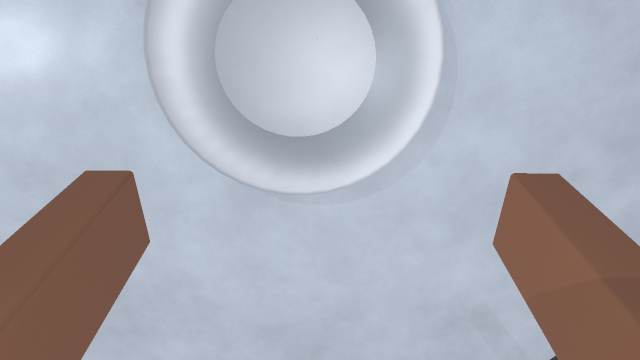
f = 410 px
- Would the point at (x=360, y=68) be farther from the viewpoint than the point at (x=618, y=209)? (yes/no)
- No.
- Give me the range from the camera to the point at (x=190, y=247).
- Estimated at 32.7 centimetres.
- Next, the distance between the point at (x=618, y=209) and the plate located at (x=295, y=84).
- 25.1 centimetres
- What's the 3D distance the point at (x=414, y=233) to the point at (x=190, y=247)?
- Looks like 17.5 centimetres.
